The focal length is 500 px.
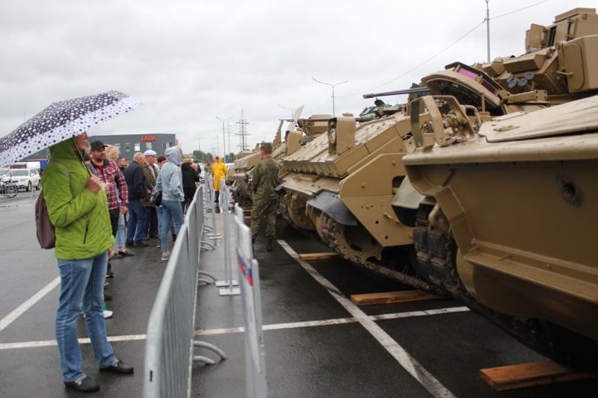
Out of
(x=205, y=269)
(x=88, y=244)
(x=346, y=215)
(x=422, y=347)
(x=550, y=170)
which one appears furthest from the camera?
(x=205, y=269)

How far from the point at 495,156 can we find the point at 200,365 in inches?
113

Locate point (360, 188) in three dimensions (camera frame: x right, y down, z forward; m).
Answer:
(0.70, -0.12, 5.71)

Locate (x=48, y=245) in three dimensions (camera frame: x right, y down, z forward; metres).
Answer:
(-1.80, 0.33, 3.61)

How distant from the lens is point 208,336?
190 inches

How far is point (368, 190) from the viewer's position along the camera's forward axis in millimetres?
5750

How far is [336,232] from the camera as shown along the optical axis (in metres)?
5.96

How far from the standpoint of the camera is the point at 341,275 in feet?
23.4

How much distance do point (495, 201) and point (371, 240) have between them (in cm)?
331

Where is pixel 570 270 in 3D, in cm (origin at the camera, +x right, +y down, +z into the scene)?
(136, 36, 253)

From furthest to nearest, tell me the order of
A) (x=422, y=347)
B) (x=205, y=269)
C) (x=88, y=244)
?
(x=205, y=269), (x=422, y=347), (x=88, y=244)

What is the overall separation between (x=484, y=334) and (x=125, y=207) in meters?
4.77

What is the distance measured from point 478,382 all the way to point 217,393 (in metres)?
1.94

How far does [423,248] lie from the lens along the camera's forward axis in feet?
12.7

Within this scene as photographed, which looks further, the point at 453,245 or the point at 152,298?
the point at 152,298

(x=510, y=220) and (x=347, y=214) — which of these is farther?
(x=347, y=214)

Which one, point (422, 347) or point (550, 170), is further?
point (422, 347)

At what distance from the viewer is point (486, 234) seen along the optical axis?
3139mm

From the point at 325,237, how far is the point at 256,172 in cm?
285

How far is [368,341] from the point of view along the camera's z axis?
461 centimetres

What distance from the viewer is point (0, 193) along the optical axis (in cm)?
2928

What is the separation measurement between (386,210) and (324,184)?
1.12 metres

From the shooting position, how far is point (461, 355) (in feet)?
14.0
